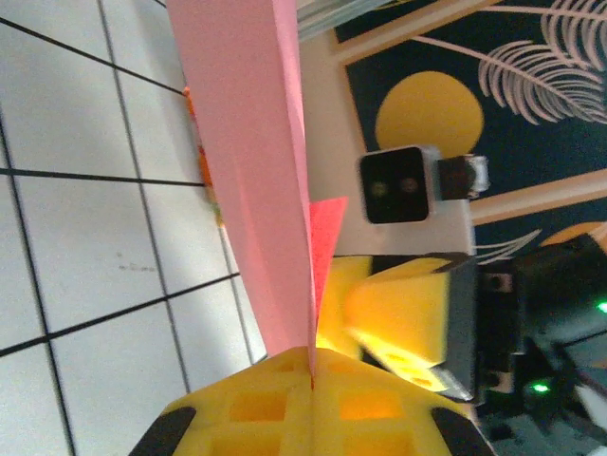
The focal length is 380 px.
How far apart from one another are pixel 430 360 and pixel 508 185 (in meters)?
0.601

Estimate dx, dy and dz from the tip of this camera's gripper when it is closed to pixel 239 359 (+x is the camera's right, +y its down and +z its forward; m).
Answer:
(-0.065, 0.098, 0.289)

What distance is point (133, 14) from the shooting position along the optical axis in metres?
0.352

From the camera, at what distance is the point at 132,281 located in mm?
283

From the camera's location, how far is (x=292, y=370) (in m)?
0.079

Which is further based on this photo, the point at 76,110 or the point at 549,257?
the point at 76,110

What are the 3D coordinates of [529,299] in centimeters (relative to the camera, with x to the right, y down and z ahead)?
(13.6, 4.1, 22.1)

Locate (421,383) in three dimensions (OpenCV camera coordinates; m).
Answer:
(0.048, 0.061, 0.150)

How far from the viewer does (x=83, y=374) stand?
23.2 cm

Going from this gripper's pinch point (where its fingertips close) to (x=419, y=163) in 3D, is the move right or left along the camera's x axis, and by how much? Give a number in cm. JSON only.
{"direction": "right", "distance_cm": 6.2}

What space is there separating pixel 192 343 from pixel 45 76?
23.0cm

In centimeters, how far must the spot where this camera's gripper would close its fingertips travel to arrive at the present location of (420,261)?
8.9

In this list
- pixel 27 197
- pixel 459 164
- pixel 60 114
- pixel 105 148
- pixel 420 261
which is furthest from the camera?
pixel 105 148

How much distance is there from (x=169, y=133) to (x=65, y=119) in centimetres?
10.9

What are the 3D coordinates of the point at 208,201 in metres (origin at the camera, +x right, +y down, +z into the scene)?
(-0.098, -0.030, 0.394)

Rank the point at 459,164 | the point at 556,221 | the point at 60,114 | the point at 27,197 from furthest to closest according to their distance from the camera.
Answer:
the point at 556,221 → the point at 60,114 → the point at 27,197 → the point at 459,164

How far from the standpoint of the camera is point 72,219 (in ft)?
0.815

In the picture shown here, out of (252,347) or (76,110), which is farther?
(252,347)

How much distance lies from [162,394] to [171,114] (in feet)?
0.840

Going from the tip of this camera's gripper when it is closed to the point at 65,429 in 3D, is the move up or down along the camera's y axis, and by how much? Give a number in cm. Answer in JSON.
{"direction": "down", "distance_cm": 8.1}

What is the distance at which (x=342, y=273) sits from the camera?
154 millimetres

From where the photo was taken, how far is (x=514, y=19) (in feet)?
2.025

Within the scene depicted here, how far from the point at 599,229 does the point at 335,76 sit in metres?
0.521

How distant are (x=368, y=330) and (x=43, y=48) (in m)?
0.287

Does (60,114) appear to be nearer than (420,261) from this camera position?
No

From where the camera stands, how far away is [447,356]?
0.436 feet

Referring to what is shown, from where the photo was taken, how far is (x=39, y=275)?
22.1 cm
